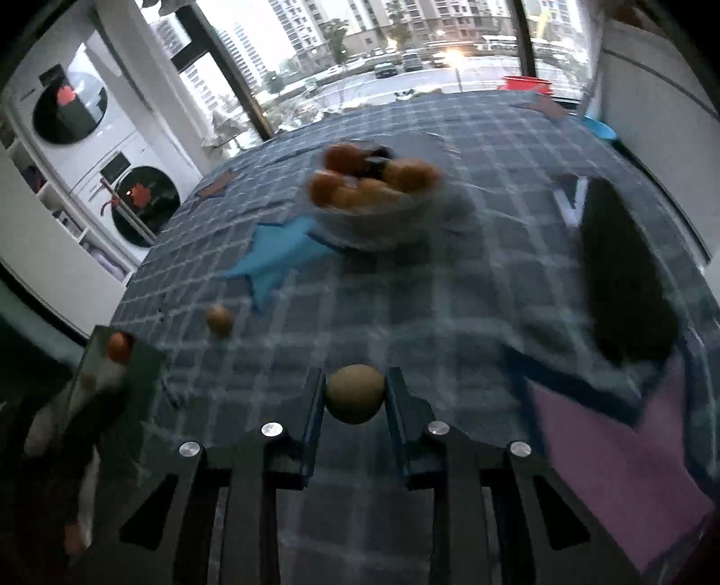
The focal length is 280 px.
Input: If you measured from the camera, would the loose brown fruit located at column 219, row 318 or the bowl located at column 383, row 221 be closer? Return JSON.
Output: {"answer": "bowl"}
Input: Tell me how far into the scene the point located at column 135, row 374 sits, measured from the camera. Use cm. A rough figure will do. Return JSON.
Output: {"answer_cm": 20}
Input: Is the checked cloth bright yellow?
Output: No, it's grey-blue.
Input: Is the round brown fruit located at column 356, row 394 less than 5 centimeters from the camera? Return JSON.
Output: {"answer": false}
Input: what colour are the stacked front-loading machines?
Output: They're white with dark round doors.
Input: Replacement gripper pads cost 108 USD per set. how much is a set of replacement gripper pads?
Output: 108 USD
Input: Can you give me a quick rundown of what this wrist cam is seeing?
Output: A dark two-jaw gripper is holding a small round brown object over a surface covered in checked cloth with star shapes on it. A bowl of round fruit sits further back, with a long dark object off to the right. Behind that are windows looking out on a road and tall buildings, and two stacked front-loading machines on the left.
